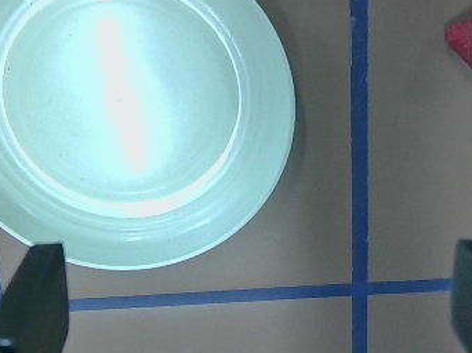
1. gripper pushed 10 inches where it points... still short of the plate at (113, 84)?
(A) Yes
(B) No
B
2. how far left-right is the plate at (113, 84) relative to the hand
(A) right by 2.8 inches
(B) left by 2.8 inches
B
